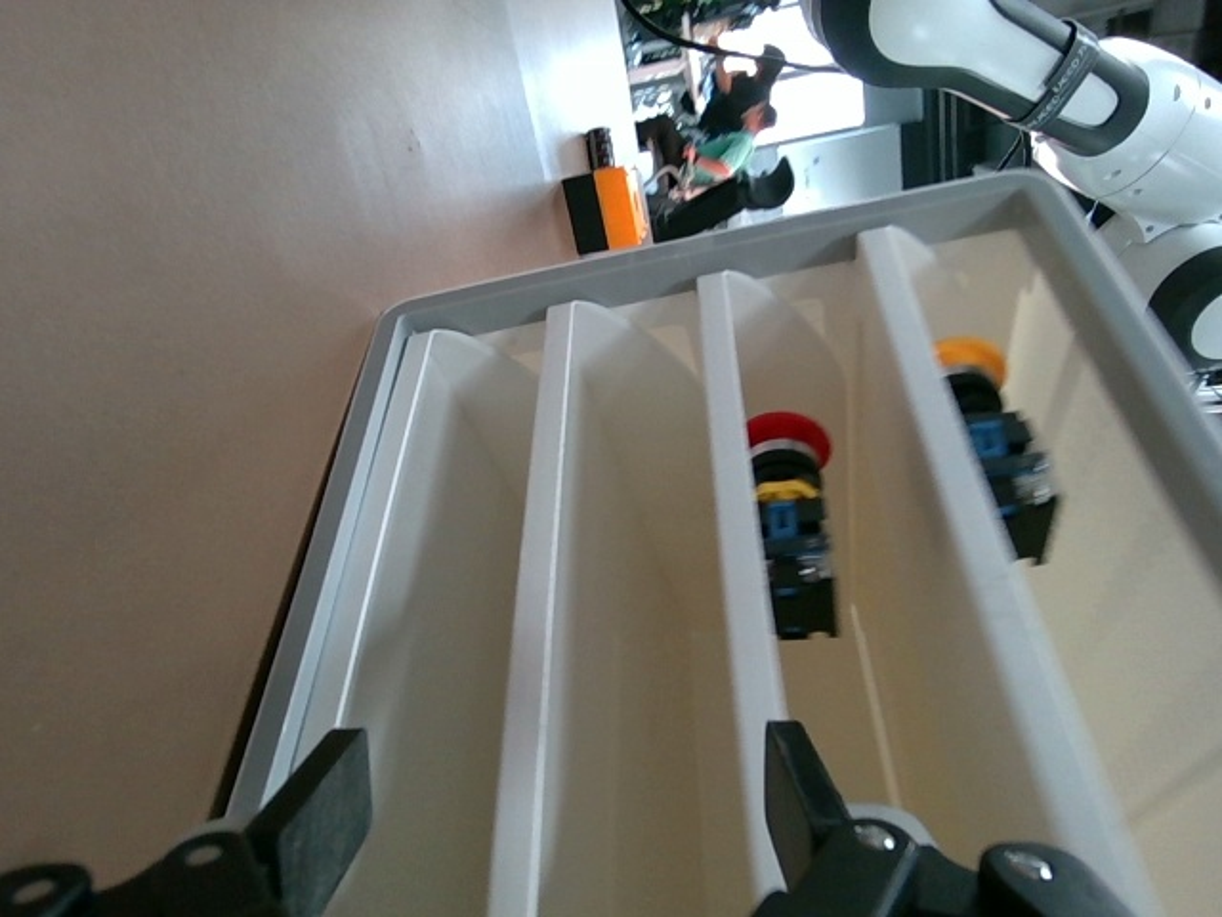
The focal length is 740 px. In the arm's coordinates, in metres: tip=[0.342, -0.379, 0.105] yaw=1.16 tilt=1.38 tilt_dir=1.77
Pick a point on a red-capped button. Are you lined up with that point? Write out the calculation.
Red-capped button: at (787, 444)
Going straight down, the gripper lands at: (143, 768)
Error right in the picture ≈ 0.071 m
Error up in the picture ≈ 0.110 m
Picture right, in the arm's axes = (cos(yaw), sin(yaw)) = (cos(1.16), sin(1.16)) = (0.399, 0.917)
Picture up, in the arm's axes = (-sin(yaw), cos(yaw)) = (-0.917, 0.399)
Move = error right × picture right + error up × picture up = 0.071 × (0.399, 0.917) + 0.110 × (-0.917, 0.399) = (-0.073, 0.109) m
Target = tip + move = (0.342, -0.379) + (-0.073, 0.109) = (0.269, -0.270) m
Distance to move = √((-0.073)² + 0.109²) = 0.131 m
Lined up (within 0.02 m)? 0.131 ≥ 0.02, so no
